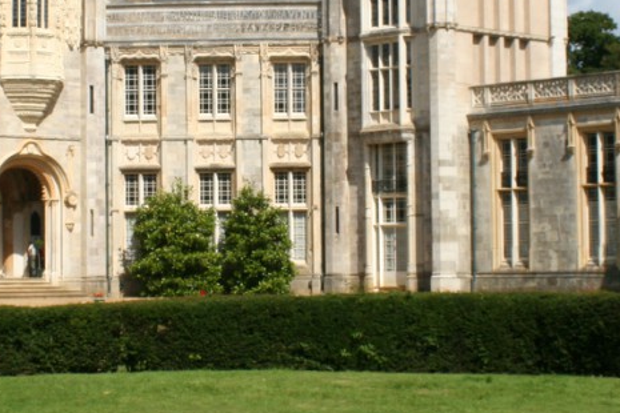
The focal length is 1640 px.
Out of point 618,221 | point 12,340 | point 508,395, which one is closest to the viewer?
point 508,395

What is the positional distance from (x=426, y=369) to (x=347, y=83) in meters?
27.3

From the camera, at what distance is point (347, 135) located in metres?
53.5

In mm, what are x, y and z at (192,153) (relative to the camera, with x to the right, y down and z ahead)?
(-3904, -1751, 54409)

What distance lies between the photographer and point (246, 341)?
2806cm

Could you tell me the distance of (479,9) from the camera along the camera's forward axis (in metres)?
52.6

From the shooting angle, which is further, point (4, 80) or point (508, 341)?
point (4, 80)

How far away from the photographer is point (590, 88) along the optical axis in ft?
154

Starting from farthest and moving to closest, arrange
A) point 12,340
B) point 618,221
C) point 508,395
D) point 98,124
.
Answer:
point 98,124, point 618,221, point 12,340, point 508,395

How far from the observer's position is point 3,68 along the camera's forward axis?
172ft

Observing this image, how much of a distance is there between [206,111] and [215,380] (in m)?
29.9

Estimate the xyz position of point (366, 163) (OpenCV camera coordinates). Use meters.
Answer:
(1.81, -1.41, 53.16)

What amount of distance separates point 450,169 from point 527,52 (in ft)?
19.5

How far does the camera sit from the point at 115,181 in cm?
5458

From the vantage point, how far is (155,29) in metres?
54.7

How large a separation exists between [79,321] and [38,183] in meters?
29.0

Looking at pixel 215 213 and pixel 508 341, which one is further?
pixel 215 213

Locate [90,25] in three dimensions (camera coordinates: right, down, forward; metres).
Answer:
(-7.32, -6.01, 54.13)

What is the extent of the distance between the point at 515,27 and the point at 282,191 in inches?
369

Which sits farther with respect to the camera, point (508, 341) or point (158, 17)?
point (158, 17)

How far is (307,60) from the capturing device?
54.4 metres

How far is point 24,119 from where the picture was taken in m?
53.2

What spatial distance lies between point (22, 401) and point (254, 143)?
31996 mm
